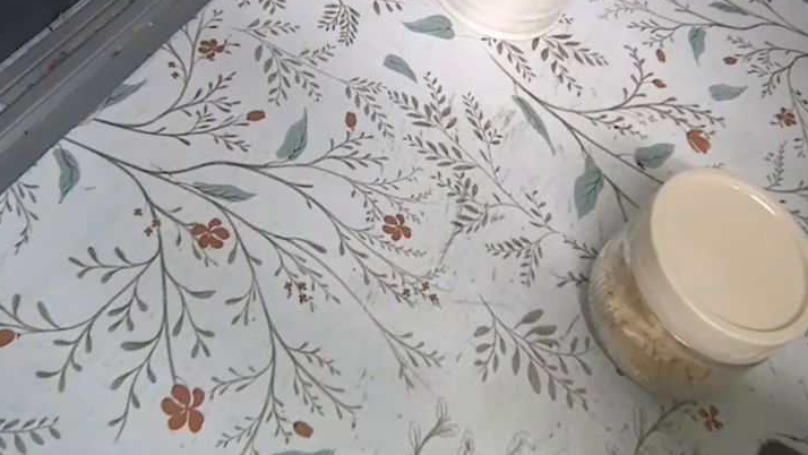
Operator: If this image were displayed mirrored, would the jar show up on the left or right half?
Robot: left
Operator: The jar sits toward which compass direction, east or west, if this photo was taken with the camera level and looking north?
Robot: east
